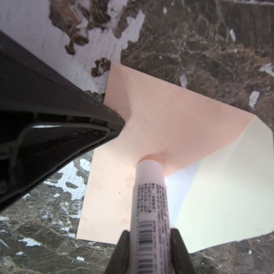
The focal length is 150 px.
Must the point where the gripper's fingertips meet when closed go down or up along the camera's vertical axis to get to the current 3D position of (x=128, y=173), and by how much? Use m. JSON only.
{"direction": "up", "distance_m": 0.021}

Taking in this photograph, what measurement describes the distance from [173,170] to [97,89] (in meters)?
0.085

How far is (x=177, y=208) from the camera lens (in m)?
0.147

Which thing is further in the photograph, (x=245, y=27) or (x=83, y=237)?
(x=83, y=237)

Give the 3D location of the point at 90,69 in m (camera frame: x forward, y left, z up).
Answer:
(0.104, 0.030, 0.042)

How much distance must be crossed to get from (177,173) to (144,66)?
0.278 feet

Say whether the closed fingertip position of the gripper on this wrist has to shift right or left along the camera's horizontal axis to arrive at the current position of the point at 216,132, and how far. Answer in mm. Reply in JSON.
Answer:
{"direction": "right", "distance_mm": 57}

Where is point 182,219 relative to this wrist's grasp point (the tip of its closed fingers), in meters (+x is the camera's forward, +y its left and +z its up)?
(0.059, -0.040, -0.028)

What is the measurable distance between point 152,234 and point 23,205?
0.433 feet

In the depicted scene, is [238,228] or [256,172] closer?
[256,172]

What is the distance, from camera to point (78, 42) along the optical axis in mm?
98

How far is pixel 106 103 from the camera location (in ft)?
0.365

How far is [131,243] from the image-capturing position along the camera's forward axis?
0.079 m

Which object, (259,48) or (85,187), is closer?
(259,48)

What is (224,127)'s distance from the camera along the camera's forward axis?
0.116 meters

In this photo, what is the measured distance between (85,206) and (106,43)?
12.9 cm

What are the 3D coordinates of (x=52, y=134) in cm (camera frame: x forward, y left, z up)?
(9.4, 4.9, 0.1)

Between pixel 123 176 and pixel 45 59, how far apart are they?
0.317 ft

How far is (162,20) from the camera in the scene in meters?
0.092

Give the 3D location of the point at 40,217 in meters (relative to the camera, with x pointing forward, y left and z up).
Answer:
(0.153, 0.091, -0.071)

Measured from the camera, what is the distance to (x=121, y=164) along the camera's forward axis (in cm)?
13.0

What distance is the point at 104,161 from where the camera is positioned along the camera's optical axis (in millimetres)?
130

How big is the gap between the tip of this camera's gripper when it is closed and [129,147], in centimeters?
5.3

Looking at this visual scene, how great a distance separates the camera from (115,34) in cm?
9.6

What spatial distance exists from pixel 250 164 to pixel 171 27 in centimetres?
12.1

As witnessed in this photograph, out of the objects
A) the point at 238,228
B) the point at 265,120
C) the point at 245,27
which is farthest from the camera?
the point at 238,228

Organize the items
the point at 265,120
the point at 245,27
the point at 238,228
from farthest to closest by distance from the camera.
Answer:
the point at 238,228
the point at 265,120
the point at 245,27
